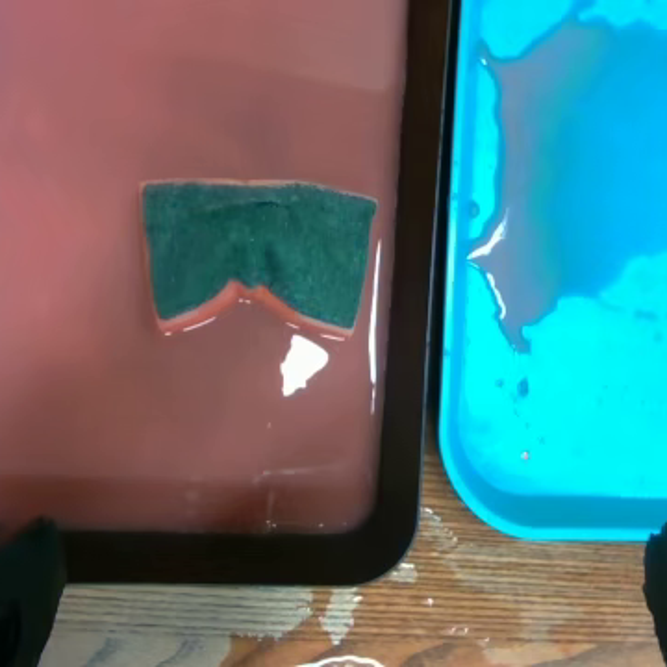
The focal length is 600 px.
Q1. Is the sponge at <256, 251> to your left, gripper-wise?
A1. yes

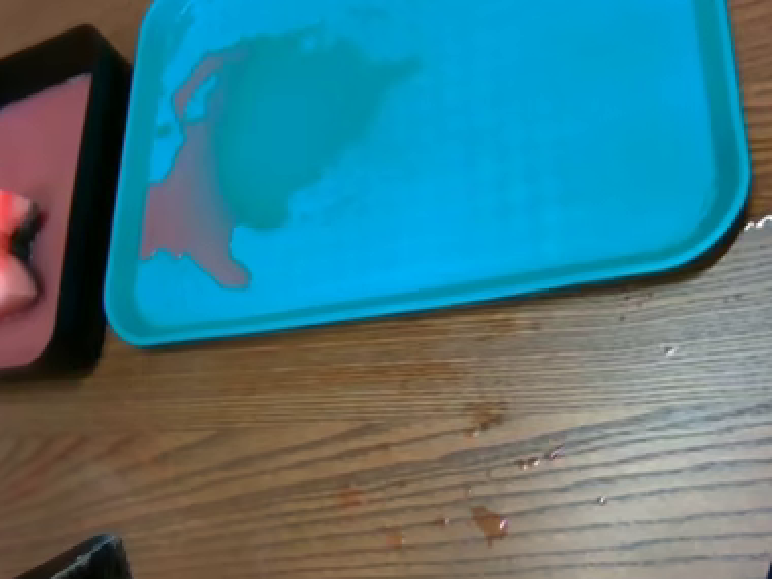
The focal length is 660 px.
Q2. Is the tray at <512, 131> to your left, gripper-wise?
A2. no

